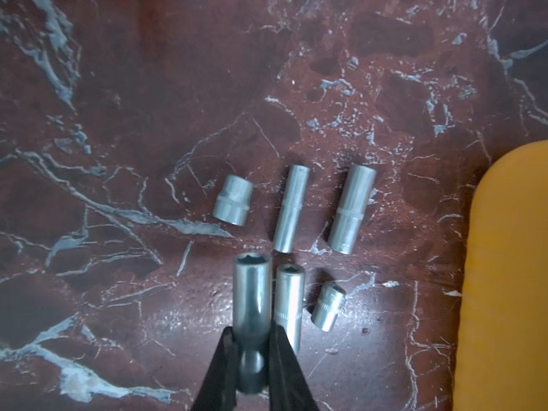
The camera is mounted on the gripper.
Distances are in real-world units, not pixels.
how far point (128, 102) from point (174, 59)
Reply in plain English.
The real-world distance between point (128, 102) and point (174, 59) is approximately 3.2 cm.

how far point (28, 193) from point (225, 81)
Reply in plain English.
Measured point to point, point (28, 193) and point (225, 81) are 11.9 cm apart.

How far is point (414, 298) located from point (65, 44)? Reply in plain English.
The distance separating point (414, 298) and point (65, 44) is roughly 24.9 cm.

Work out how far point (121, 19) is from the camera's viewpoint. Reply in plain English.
Point (121, 19) has a depth from the camera of 11.0 cm.

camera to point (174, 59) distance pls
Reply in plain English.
The camera's distance to point (174, 59) comes out to 11.8 cm.

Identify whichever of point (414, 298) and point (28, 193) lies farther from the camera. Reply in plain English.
Ranking point (414, 298) and point (28, 193) by depth, the farther comes out as point (414, 298).

